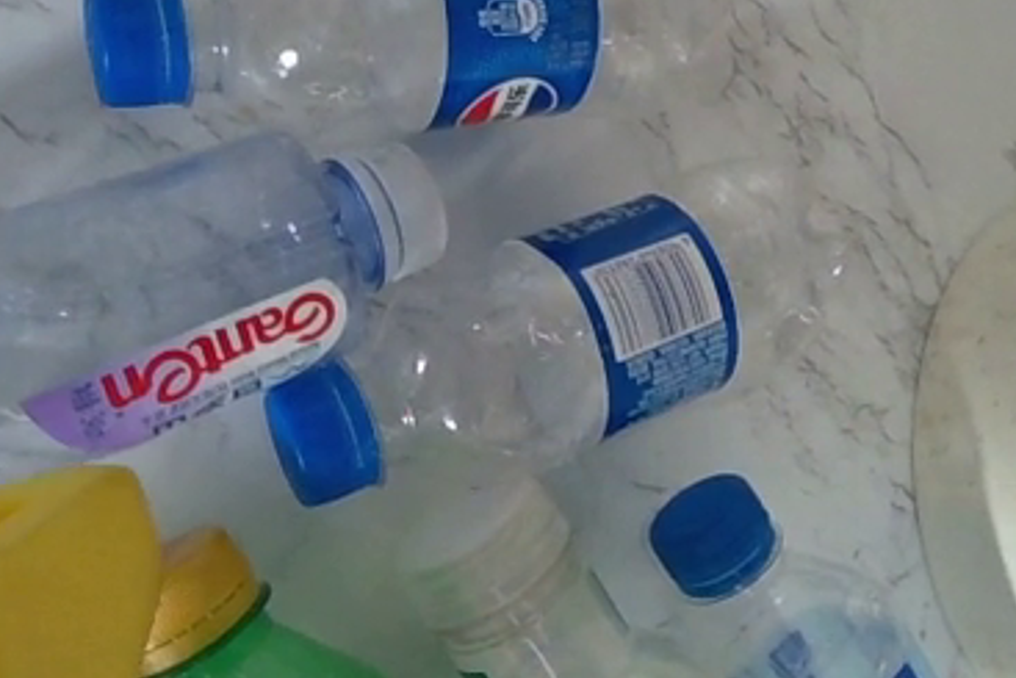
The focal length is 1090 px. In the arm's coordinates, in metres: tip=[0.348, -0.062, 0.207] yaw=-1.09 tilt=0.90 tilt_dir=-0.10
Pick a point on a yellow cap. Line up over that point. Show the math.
Yellow cap: pixel (211, 585)
Where the gripper would land: (162, 448)
Error right in the image ≈ 0.004 m
Error up in the image ≈ -0.026 m
Image right, in the arm's axes = (cos(yaw), sin(yaw)) = (cos(-1.09), sin(-1.09)) = (0.462, -0.887)
Image up, in the arm's axes = (-sin(yaw), cos(yaw)) = (0.887, 0.462)
Move = error right × image right + error up × image up = 0.004 × (0.462, -0.887) + (-0.026) × (0.887, 0.462) = (-0.021, -0.016) m
Target = tip + move = (0.348, -0.062) + (-0.021, -0.016) = (0.327, -0.078) m
Distance to move = √((-0.021)² + (-0.016)²) = 0.026 m
Lined up before moving (within 0.02 m)? 0.026 ≥ 0.02, so no
